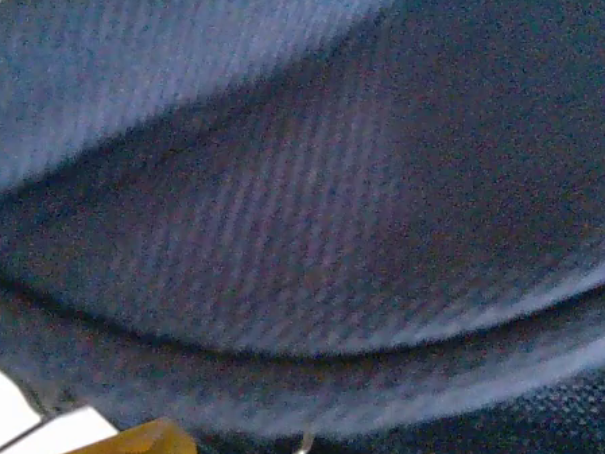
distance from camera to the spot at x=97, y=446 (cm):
7.6
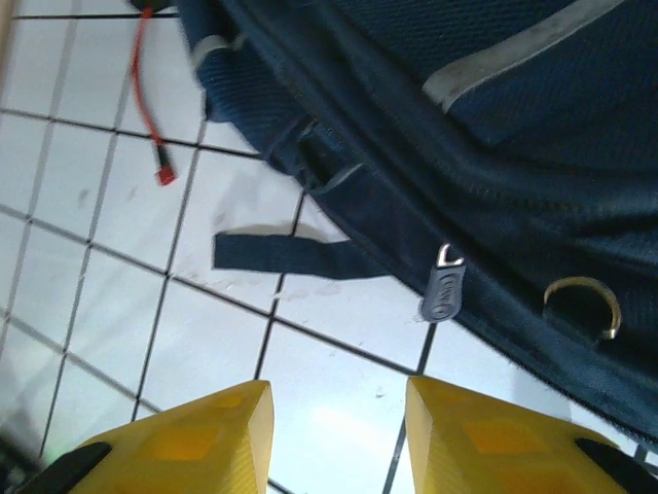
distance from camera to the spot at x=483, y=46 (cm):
12.0
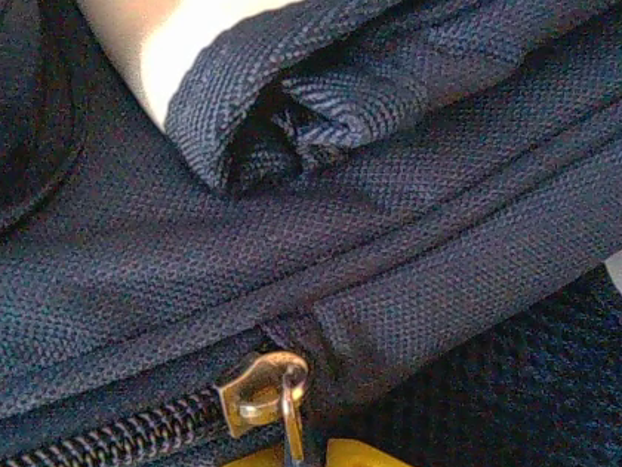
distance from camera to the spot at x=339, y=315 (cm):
8.9
